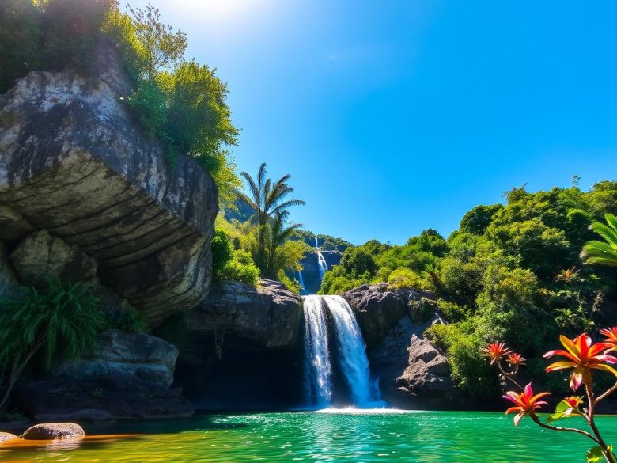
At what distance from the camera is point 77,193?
1167cm

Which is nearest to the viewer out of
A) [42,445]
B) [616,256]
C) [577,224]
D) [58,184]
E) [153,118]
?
[42,445]

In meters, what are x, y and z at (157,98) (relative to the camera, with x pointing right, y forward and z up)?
(-5.28, 13.79, 4.64)

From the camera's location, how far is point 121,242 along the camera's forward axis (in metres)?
14.0

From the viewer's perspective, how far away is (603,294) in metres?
20.6

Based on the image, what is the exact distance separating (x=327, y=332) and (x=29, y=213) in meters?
16.3

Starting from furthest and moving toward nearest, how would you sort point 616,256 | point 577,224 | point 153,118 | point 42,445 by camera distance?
point 577,224
point 616,256
point 153,118
point 42,445

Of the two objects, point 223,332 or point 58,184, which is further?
point 223,332

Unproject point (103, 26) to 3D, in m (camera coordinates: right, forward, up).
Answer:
(-8.06, 15.35, 8.03)

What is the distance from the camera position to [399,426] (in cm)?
1063

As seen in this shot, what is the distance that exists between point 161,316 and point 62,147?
9.08m

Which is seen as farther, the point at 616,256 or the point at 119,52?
the point at 616,256

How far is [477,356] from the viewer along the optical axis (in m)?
19.1

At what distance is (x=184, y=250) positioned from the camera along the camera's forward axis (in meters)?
15.3

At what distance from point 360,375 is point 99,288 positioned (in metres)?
14.3

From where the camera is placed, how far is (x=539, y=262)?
23.2 m

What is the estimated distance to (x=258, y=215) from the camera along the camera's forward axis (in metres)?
29.3

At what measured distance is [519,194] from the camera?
106ft

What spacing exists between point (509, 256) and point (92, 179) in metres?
21.3

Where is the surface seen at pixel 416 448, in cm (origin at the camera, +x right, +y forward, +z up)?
(184, 703, -372)

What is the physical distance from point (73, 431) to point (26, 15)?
1337cm

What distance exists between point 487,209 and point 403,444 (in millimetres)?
31485

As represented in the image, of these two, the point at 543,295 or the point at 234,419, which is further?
the point at 543,295
